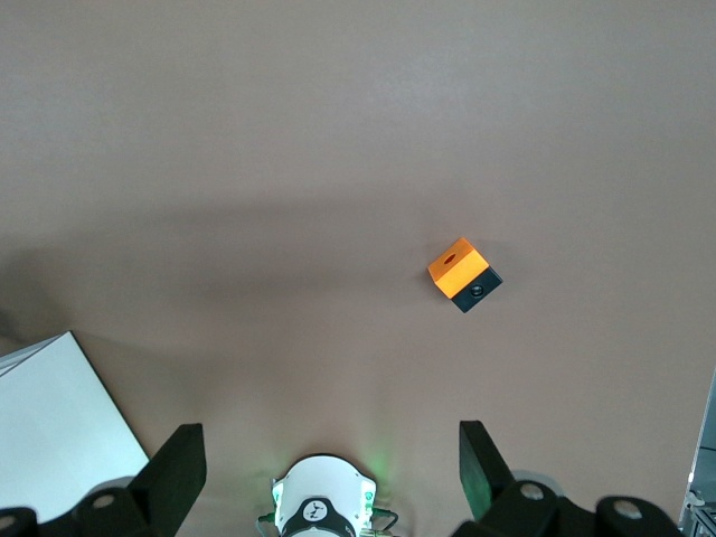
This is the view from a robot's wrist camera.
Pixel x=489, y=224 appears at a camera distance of 25 in.
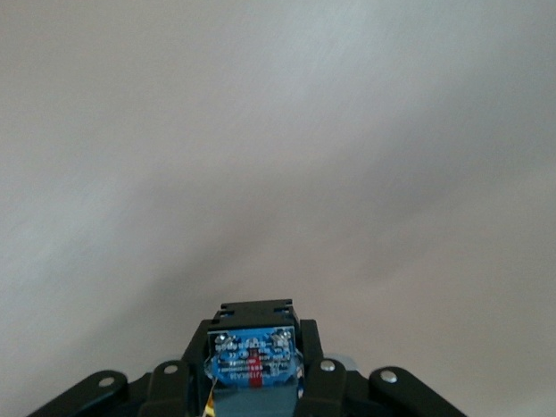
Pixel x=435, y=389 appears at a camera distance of 12 in.
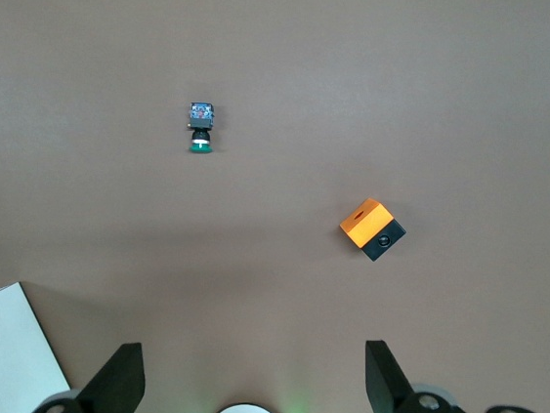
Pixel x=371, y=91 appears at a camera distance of 25 in.
